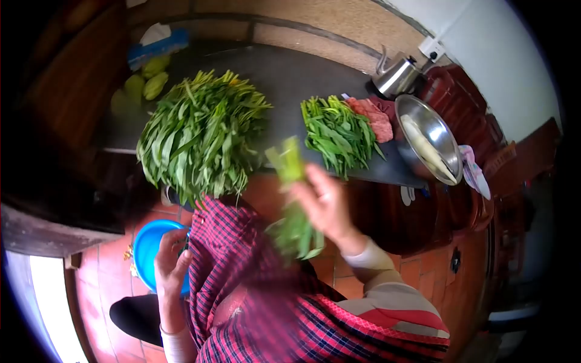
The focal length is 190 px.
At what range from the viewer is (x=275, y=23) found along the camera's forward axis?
47.4 centimetres

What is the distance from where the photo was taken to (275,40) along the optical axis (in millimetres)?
541

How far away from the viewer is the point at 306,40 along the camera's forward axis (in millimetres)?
543

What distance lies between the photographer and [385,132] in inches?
19.65

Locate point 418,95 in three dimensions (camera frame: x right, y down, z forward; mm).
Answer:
(567, -362, 568)

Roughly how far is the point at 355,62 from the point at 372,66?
0.076 m

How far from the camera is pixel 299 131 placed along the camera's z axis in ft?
1.484

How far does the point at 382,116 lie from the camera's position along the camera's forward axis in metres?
0.524

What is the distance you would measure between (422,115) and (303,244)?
0.610 metres

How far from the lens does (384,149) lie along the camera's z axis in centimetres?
52.6

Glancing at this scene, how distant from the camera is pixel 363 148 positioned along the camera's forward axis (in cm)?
47.3

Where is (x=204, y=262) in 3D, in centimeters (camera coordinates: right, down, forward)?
(-22.3, 23.0, 46.1)

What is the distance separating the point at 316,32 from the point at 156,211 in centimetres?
104.3

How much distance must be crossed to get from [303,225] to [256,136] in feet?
0.796

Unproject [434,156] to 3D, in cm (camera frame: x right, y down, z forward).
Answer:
(47.0, -7.8, 43.2)

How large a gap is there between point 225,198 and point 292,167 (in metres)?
0.302

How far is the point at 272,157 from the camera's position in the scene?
249 millimetres

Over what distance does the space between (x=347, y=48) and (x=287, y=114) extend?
43.8 cm
